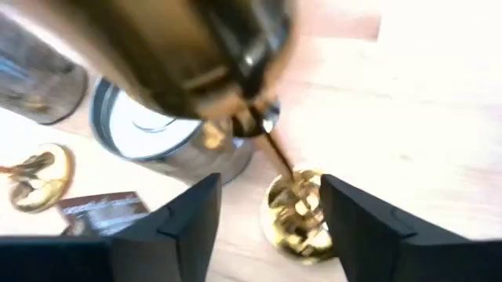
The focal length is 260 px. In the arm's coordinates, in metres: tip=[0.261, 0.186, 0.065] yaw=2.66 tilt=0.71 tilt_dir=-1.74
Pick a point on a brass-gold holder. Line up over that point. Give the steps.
Brass-gold holder: pixel (302, 215)
Going straight down, the gripper lands at: (292, 198)
Error right in the image: about 0.006 m
Error up in the image: about -0.012 m
Image right, in the arm's axes = (cos(yaw), sin(yaw)) = (cos(2.66), sin(2.66)) = (-0.886, 0.463)
Image up, in the arm's axes = (-sin(yaw), cos(yaw)) = (-0.463, -0.886)
Move = error right * image right + error up * image up = 0.006 * (-0.886, 0.463) + (-0.012) * (-0.463, -0.886) = (0.000, 0.013) m
New position = tip + move = (0.261, 0.186) + (0.000, 0.013) = (0.261, 0.199) m
Length of the move = sqrt(0.000^2 + 0.013^2) = 0.013 m
Lined up before moving (within 0.02 m)? 0.013 < 0.02, so yes
